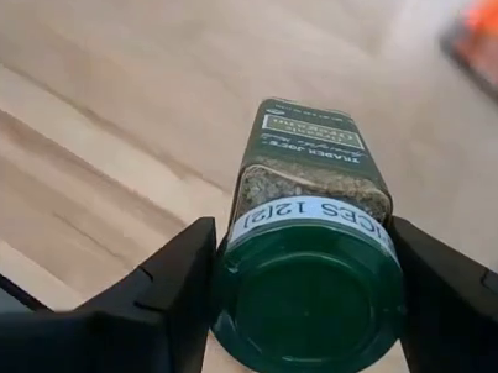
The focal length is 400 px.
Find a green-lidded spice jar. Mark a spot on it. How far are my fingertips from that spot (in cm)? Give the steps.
Where the fingertips would meet: at (303, 232), depth ≈ 10.9 cm
Green-lidded spice jar: at (309, 290), depth ≈ 8.3 cm
Ahead = object depth − fingertip depth = 8.3 − 10.9 = -2.6 cm
Right of the fingertips ≈ -0.1 cm
Down from the fingertips ≈ 0.8 cm
Distance = √(ahead² + right² + down²) = √((-2.6)² + (-0.1)² + 0.8²) = 2.7 cm
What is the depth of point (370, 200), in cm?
9.8
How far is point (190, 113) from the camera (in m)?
0.317
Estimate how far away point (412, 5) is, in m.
0.251
